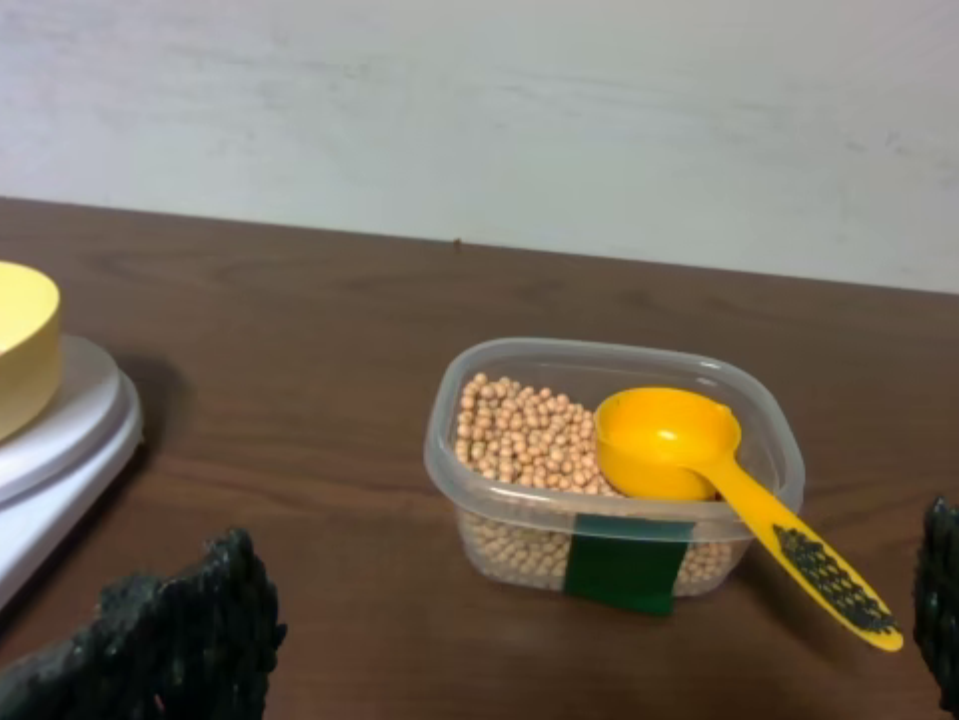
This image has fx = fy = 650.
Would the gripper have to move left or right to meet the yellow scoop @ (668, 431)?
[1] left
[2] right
[2]
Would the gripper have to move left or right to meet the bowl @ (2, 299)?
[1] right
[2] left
[2]
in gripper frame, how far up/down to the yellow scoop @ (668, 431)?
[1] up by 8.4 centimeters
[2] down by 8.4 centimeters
[2]
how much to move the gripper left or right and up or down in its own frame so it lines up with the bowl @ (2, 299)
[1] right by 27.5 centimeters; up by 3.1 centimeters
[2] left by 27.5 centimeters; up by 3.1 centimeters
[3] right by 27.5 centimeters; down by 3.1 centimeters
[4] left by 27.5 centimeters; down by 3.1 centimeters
[4]
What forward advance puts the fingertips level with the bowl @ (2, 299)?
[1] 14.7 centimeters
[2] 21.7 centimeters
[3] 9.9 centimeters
[2]
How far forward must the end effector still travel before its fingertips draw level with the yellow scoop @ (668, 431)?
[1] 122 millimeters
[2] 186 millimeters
[2]
